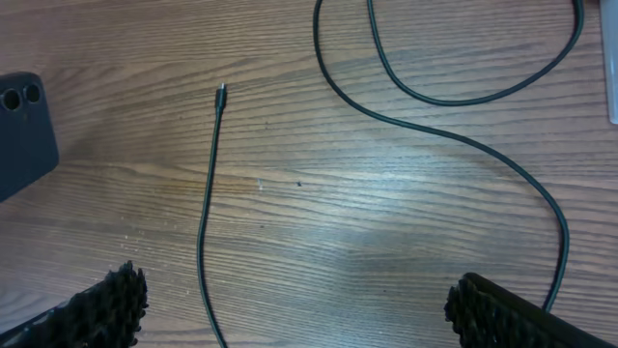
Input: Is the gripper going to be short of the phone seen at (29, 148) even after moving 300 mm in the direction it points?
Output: Nope.
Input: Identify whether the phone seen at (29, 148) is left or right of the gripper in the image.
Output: Left.
